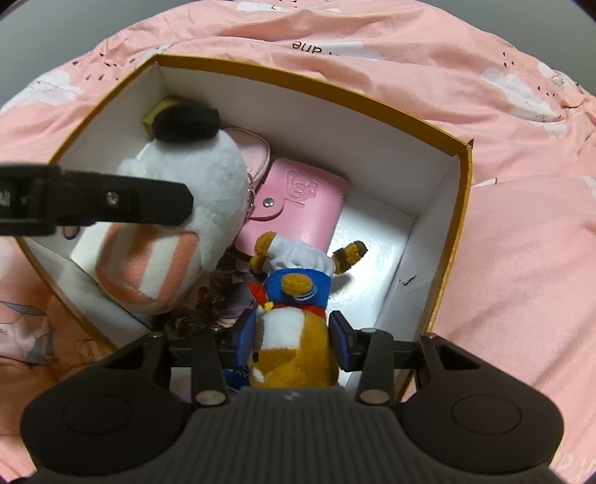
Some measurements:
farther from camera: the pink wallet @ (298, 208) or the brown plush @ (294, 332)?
The pink wallet.

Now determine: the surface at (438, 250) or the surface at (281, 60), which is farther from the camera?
The surface at (281, 60).

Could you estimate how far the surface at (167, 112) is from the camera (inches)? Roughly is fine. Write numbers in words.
Four inches.

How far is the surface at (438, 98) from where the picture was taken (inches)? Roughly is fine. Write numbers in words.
Twelve inches.

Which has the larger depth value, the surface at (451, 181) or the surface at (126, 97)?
The surface at (126, 97).

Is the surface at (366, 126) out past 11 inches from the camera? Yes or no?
No.

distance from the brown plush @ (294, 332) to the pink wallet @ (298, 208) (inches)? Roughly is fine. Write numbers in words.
Six inches.

